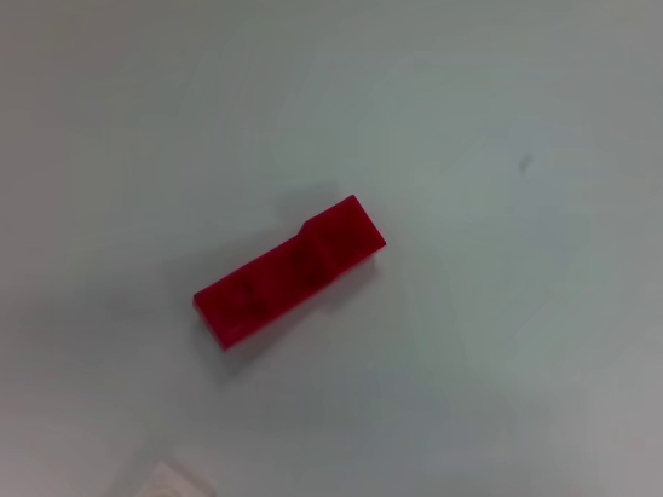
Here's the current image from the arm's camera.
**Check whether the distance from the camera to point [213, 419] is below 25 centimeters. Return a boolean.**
true

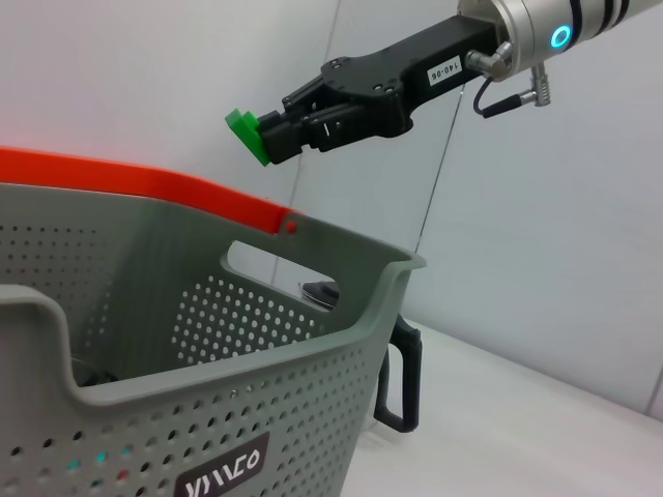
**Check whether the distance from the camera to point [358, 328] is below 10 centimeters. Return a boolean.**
false

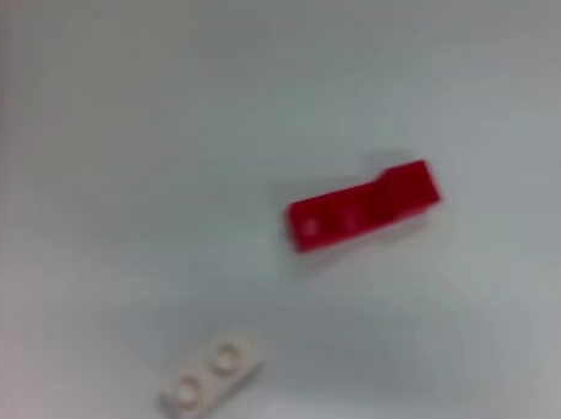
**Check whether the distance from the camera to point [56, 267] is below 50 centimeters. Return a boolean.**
true

